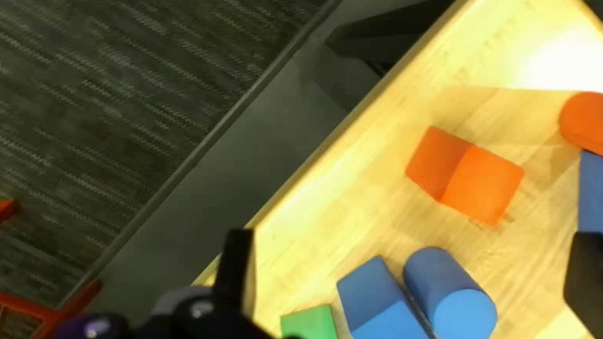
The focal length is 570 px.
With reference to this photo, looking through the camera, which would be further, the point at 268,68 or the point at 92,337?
the point at 268,68

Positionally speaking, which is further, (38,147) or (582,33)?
(38,147)

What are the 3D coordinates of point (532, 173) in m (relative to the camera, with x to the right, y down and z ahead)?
(0.160, 0.003, 0.394)

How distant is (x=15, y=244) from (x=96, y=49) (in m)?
0.538

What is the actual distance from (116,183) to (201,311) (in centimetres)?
140.5

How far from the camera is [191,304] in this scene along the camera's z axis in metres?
0.113

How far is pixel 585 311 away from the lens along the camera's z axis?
0.149 meters

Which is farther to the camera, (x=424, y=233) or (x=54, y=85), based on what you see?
(x=54, y=85)

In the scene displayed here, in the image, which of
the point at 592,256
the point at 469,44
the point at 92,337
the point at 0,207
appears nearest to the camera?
the point at 92,337

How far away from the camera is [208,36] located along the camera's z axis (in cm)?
138.6

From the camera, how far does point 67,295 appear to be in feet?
4.914

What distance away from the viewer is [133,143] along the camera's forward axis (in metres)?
1.425

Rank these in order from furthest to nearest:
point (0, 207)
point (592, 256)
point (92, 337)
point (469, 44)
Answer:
1. point (0, 207)
2. point (469, 44)
3. point (592, 256)
4. point (92, 337)

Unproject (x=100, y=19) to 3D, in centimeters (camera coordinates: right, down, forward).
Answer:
(-46.6, -34.9, 134.6)

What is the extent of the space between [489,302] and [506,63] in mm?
159

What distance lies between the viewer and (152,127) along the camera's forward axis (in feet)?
4.664

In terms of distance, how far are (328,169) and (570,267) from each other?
23.7cm

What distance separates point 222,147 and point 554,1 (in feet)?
3.734

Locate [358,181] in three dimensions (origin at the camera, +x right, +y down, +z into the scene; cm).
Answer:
(3.9, 0.8, 38.9)

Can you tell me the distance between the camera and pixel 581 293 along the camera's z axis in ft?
0.495

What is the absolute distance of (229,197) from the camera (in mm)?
1478

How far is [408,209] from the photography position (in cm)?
39.5

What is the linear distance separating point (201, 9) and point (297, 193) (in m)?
1.083
